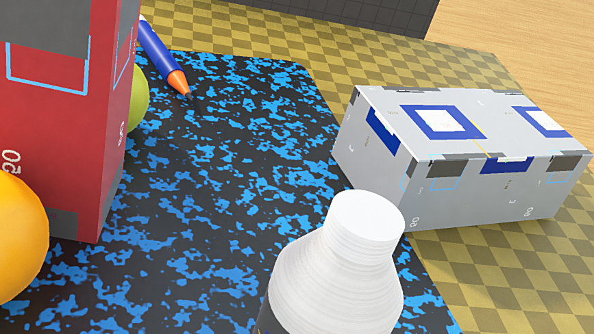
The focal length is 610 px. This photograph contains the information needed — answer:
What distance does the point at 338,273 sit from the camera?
237 mm

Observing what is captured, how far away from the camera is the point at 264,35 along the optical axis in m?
0.663

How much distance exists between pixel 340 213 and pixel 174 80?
12.45 inches

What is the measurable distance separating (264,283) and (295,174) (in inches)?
4.69

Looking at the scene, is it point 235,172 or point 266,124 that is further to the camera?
point 266,124

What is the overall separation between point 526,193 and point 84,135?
33.0cm

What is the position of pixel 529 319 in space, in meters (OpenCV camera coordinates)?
(0.154, 0.102, 0.405)

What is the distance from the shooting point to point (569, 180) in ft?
1.588

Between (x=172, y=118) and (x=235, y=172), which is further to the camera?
(x=172, y=118)

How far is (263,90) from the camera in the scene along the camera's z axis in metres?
0.562

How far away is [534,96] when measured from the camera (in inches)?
104.18

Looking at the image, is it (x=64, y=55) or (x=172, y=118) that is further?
(x=172, y=118)

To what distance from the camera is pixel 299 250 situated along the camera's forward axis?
0.251m

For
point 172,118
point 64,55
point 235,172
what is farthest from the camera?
point 172,118

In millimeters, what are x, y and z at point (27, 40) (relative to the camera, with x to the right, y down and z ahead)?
(-126, -59, 285)

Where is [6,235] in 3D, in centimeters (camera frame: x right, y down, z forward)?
(-13.2, 3.1, 27.6)

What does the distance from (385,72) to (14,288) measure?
1.548 ft

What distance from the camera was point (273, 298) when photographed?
253 millimetres

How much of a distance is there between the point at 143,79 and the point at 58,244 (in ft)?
0.445

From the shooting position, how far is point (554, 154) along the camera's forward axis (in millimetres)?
457

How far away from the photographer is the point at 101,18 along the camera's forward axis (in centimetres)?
27.8

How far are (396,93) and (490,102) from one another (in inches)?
3.51

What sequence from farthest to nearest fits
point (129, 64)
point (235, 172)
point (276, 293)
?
point (235, 172), point (129, 64), point (276, 293)
